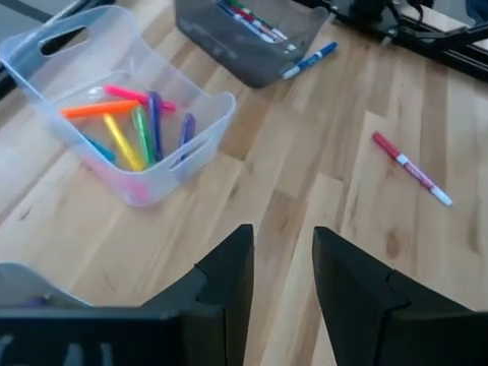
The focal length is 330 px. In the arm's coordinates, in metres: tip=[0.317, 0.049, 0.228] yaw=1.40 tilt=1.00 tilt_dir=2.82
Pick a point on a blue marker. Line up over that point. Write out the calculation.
Blue marker: at (308, 62)
Going straight down, the gripper lands at: (214, 356)
Offset right in the image ≈ 0.106 m
Offset up in the image ≈ 0.398 m
Image right, in the arm's axes = (cos(yaw), sin(yaw)) = (cos(1.40), sin(1.40)) = (0.170, 0.985)
Image up, in the arm's axes = (-sin(yaw), cos(yaw)) = (-0.985, 0.170)
Move = offset right × image right + offset up × image up = 0.106 × (0.170, 0.985) + 0.398 × (-0.985, 0.170) = (-0.374, 0.172) m
Goal = tip + move = (0.317, 0.049) + (-0.374, 0.172) = (-0.057, 0.221) m
Length of the move = √((-0.374)² + 0.172²) = 0.412 m
Lined up before the move (within 0.02 m)? 0.412 ≥ 0.02, so no
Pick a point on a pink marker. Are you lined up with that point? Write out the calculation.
Pink marker: at (384, 143)
Going straight down, the gripper lands at: (214, 356)
Offset right in the image ≈ 0.212 m
Offset up in the image ≈ 0.268 m
Image right, in the arm's axes = (cos(yaw), sin(yaw)) = (cos(1.40), sin(1.40)) = (0.170, 0.985)
Image up, in the arm's axes = (-sin(yaw), cos(yaw)) = (-0.985, 0.170)
Move = offset right × image right + offset up × image up = 0.212 × (0.170, 0.985) + 0.268 × (-0.985, 0.170) = (-0.228, 0.254) m
Goal = tip + move = (0.317, 0.049) + (-0.228, 0.254) = (0.089, 0.303) m
Length of the move = √((-0.228)² + 0.254²) = 0.341 m
Lined up (within 0.02 m)? 0.341 ≥ 0.02, so no
